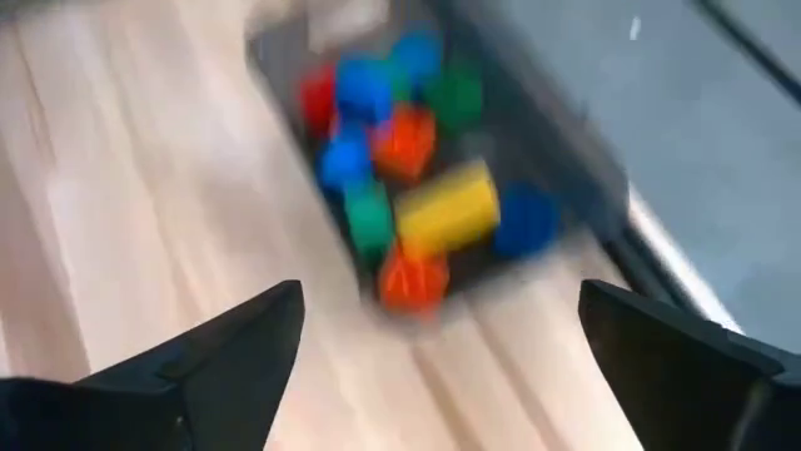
### If x were measured rightward from the left edge, which of the small blue block at x=527, y=229 and the image centre would have the higher x, the centre or the object?
(A) the object
(B) the centre
A

### A curtain drawn sideways across the camera's view hides the small square green block at x=368, y=211 sooner than the small blue block at x=527, y=229. Was it drawn from the left or right?
(A) right
(B) left
B

